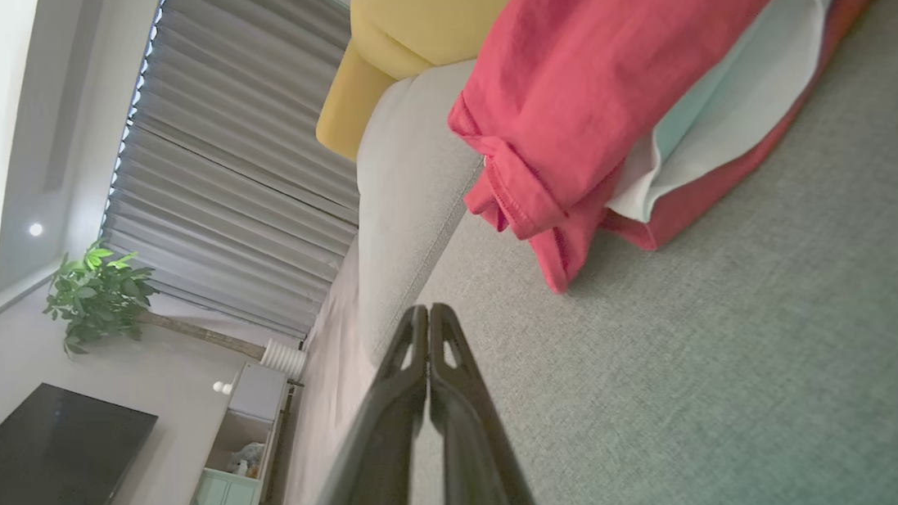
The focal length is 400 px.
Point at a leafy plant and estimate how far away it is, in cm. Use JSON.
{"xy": [101, 290], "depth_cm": 280.3}
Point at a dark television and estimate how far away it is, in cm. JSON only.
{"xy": [25, 495], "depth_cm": 188.6}
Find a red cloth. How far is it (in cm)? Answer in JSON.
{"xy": [618, 26], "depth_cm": 15.9}
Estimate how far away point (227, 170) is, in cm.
343.8
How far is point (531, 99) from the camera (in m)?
0.199
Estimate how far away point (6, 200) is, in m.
2.611
